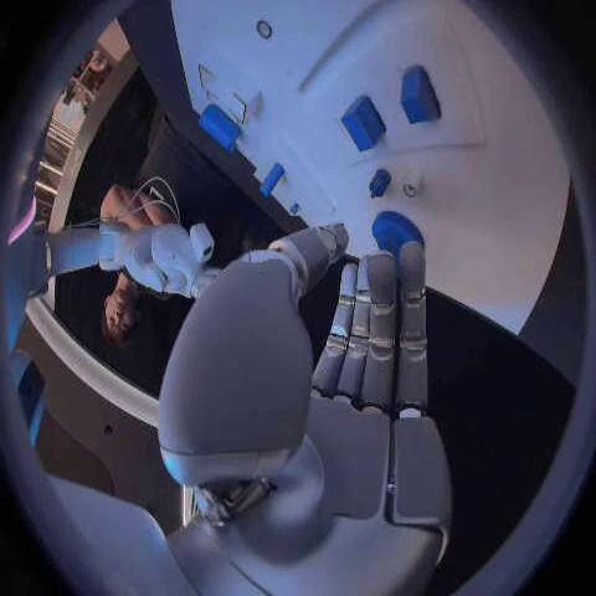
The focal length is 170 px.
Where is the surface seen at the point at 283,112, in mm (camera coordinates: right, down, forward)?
(-16, -146, 125)

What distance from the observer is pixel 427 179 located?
0.292 feet

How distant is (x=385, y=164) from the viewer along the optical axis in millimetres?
109

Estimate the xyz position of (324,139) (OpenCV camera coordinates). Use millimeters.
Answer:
(23, -116, 126)

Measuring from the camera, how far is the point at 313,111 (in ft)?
0.342

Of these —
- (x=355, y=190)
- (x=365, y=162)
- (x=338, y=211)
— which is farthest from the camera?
(x=338, y=211)

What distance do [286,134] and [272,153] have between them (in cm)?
6.0

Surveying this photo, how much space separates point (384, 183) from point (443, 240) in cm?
7.3

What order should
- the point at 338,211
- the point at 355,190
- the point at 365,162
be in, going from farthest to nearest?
the point at 338,211 > the point at 355,190 > the point at 365,162

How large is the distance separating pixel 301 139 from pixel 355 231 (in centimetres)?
14.2

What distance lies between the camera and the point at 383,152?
0.310 feet

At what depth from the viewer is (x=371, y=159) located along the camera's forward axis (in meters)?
0.114

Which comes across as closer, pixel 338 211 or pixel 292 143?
pixel 292 143

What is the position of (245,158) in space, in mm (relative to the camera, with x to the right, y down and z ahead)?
(-113, -232, 290)

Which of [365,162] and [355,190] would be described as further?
[355,190]

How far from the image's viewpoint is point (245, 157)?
284 mm

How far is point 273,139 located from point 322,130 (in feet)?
0.297

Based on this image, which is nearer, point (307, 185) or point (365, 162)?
point (365, 162)

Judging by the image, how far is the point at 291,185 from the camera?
0.803 ft

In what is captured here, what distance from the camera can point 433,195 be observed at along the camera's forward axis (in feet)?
0.312

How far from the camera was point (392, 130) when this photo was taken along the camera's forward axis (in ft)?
0.243

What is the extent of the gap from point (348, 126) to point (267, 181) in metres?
0.148

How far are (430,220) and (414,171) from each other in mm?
44
